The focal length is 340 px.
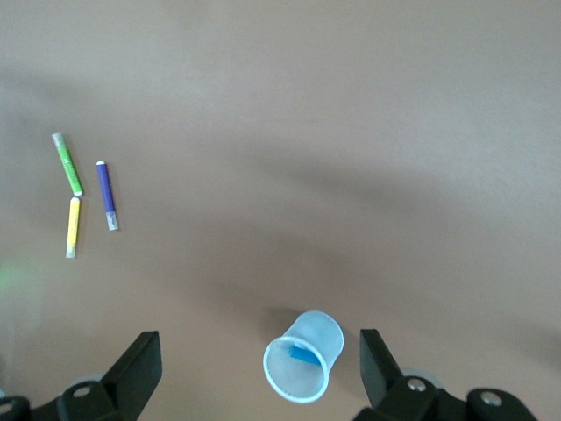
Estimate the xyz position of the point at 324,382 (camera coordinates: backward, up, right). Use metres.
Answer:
(-0.424, -0.215, 0.053)

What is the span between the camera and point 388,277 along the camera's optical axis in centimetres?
46.8

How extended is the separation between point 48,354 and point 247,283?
0.608m

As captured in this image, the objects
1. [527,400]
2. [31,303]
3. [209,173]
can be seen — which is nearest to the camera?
[527,400]

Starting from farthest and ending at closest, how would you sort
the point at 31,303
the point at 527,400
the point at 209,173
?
1. the point at 31,303
2. the point at 209,173
3. the point at 527,400

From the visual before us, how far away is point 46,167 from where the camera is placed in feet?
2.355

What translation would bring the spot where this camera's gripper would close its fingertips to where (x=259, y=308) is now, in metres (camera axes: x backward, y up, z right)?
(-0.393, -0.099, -0.026)

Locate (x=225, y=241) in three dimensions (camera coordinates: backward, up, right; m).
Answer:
(-0.565, -0.049, -0.094)

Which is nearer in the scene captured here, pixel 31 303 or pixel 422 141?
pixel 422 141

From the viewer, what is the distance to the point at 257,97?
1.665ft

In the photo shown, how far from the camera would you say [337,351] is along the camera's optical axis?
0.486 meters

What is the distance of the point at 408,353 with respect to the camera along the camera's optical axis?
0.473 meters

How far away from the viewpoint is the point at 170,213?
60.3 cm

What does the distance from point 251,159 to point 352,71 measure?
0.192 m

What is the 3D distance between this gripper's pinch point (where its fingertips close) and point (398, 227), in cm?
33.7

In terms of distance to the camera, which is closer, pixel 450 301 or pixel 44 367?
pixel 450 301

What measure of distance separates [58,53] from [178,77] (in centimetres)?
30.0

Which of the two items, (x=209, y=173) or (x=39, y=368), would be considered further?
(x=39, y=368)

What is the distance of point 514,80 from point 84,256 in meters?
0.793

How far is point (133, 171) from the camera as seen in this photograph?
0.622 meters

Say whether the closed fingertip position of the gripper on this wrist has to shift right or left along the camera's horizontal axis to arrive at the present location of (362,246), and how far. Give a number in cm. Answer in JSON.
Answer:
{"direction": "right", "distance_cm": 12.3}

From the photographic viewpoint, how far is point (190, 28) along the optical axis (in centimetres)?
53.6

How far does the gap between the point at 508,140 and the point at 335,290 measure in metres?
0.294

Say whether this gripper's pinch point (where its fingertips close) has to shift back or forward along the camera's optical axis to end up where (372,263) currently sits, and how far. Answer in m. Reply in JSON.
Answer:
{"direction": "forward", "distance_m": 0.311}

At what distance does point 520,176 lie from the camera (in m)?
0.393

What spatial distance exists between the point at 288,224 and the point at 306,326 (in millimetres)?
150

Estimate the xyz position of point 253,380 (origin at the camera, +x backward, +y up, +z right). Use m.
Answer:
(-0.583, -0.291, -0.050)
